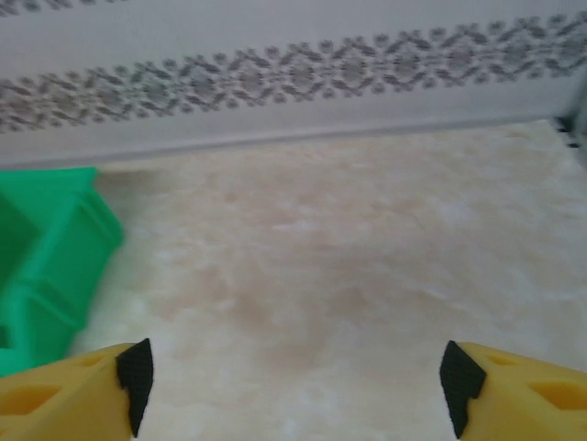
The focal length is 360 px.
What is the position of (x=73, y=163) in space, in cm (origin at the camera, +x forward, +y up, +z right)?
(48.3, 8.2, -29.7)

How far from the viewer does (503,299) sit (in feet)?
0.945

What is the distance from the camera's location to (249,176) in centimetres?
41.9

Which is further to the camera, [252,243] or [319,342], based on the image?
[252,243]

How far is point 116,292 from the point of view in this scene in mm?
335

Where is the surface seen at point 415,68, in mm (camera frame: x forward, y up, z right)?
(411, 178, 140)

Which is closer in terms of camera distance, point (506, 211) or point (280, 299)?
point (280, 299)

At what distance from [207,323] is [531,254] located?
28.5cm

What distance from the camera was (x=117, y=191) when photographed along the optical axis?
1.412ft

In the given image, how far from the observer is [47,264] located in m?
0.268

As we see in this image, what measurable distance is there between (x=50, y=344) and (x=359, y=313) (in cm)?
24.2

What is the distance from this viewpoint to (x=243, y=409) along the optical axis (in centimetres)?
25.6

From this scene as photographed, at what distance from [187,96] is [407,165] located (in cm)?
27.5

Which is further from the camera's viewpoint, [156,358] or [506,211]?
[506,211]

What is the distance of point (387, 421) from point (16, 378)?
0.757 feet

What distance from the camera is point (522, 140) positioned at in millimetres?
408

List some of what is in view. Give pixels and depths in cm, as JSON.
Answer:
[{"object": "green bin", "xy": [46, 258], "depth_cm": 26.9}]

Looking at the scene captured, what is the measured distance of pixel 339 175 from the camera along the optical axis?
40.3 centimetres
